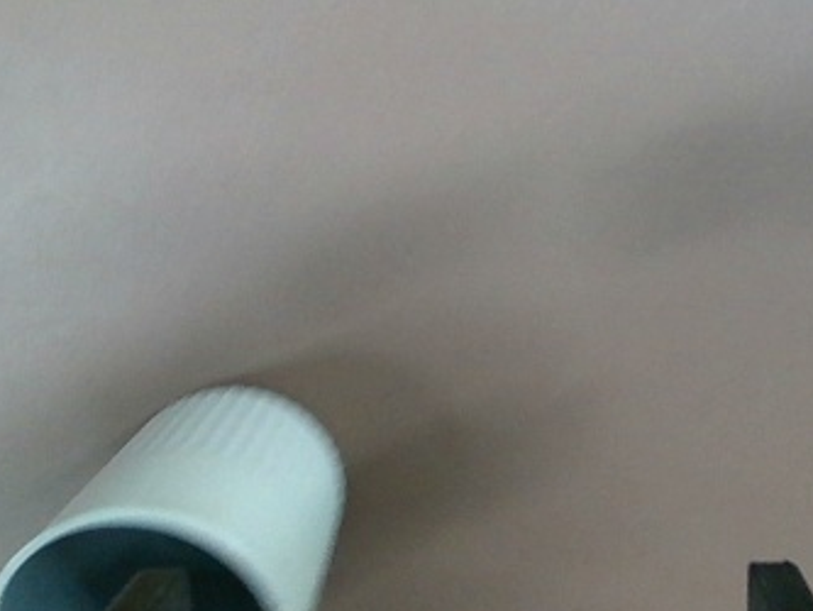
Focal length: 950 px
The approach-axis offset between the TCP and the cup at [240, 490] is 97 mm.
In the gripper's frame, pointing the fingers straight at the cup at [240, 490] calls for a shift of 71 mm to the left and 22 mm down.
